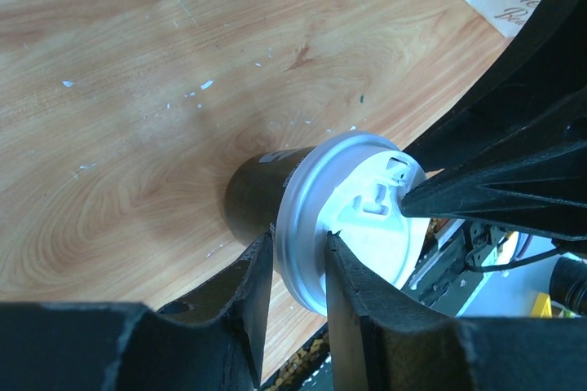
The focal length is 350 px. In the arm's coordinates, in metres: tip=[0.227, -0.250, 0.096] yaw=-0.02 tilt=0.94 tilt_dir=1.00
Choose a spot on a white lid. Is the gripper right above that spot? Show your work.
White lid: pixel (354, 178)
Where the gripper would land: (298, 240)
Offset right in the image ≈ 0.018 m
Offset up in the image ≈ 0.026 m
Image right, in the arm's axes = (cos(yaw), sin(yaw)) = (cos(-0.02), sin(-0.02)) = (1.000, -0.020)
Image up, in the arm's axes = (-sin(yaw), cos(yaw)) = (0.020, 1.000)
Move = offset right × image right + offset up × image up = 0.018 × (1.000, -0.020) + 0.026 × (0.020, 1.000) = (0.019, 0.026) m
Goal = tip + move = (0.227, -0.250) + (0.019, 0.026) = (0.246, -0.224) m
Length of the move = √(0.019² + 0.026²) = 0.032 m
Lined up (within 0.02 m)? 0.032 ≥ 0.02, so no
